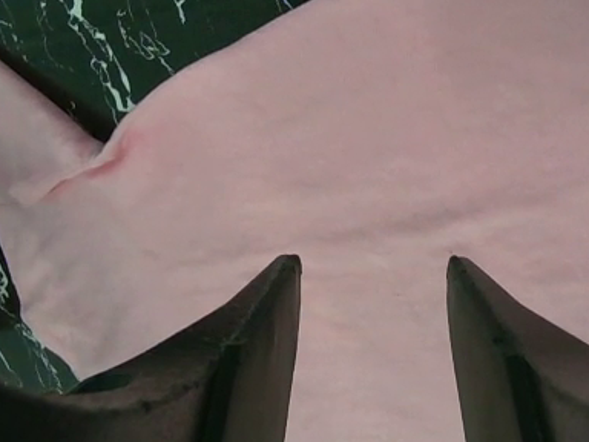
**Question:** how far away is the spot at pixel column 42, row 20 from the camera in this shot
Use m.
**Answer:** 0.377

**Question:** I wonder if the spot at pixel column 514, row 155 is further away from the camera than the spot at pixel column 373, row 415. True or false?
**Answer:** false

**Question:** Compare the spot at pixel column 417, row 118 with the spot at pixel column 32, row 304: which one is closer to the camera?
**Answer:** spot at pixel column 417, row 118

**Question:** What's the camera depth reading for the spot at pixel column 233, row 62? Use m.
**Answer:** 0.296

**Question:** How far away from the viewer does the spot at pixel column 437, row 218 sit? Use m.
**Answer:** 0.265

